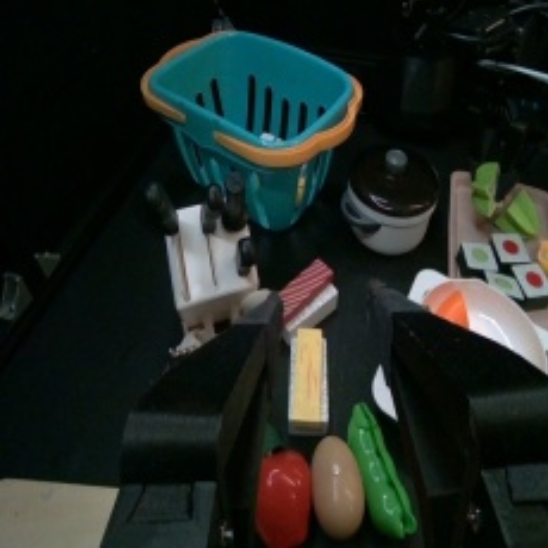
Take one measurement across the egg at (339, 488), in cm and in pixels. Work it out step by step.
True size ≈ 4.2 cm
Edge pixels: (313, 488), (363, 488)
Size in the image = 363 − 313 = 50 px
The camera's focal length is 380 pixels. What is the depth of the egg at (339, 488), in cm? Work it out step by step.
Depth = focal length × true size ÷ size in the image = 380 × 4.2 ÷ 50 = 31.9 cm
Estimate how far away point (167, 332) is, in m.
0.44
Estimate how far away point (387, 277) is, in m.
0.50
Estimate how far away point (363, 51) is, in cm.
81.5
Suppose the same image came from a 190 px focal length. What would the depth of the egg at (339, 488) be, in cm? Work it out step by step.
Depth = focal length × true size ÷ size in the image = 190 × 4.2 ÷ 50 = 16.0 cm
